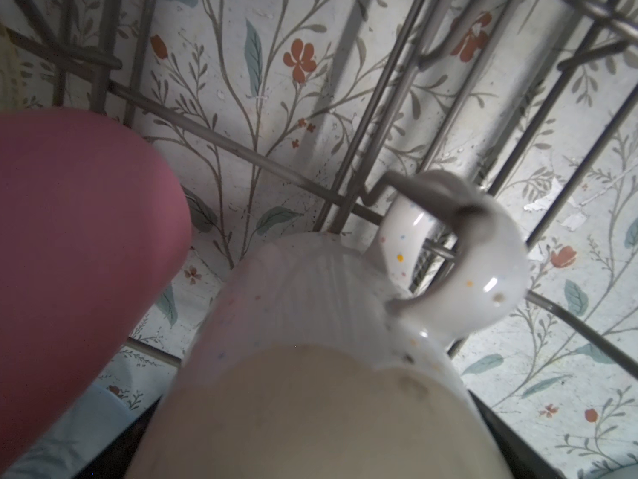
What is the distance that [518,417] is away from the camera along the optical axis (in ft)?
0.616

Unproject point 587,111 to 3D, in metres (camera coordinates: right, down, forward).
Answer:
(0.123, -0.055, 0.134)

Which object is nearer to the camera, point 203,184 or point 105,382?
point 203,184

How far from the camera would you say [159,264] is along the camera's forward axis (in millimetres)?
97

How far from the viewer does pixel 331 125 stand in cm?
14.3

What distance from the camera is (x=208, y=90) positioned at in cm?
14.2

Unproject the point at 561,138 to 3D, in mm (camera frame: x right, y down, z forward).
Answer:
(115, -45, 138)

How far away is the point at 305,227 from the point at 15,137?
113mm

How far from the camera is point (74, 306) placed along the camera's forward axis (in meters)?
0.064

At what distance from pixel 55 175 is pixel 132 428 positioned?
2.33 inches

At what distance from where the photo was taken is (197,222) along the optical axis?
0.163m

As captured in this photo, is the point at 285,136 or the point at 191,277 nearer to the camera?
the point at 285,136

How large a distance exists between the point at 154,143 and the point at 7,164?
0.096 m

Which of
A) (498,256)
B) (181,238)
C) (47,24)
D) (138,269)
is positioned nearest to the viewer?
(498,256)

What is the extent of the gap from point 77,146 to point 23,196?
28 mm

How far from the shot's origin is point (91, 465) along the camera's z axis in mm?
59

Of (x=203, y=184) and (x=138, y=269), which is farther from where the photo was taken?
(x=203, y=184)

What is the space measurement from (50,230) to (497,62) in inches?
6.71

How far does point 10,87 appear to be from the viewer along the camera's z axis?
0.347 ft

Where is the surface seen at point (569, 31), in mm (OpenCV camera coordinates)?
(107, -83, 125)

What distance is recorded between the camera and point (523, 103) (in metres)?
0.134

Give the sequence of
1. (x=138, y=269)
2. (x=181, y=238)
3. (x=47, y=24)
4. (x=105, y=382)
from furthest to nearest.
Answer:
(x=105, y=382) > (x=47, y=24) > (x=181, y=238) > (x=138, y=269)

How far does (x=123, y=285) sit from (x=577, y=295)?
215 millimetres
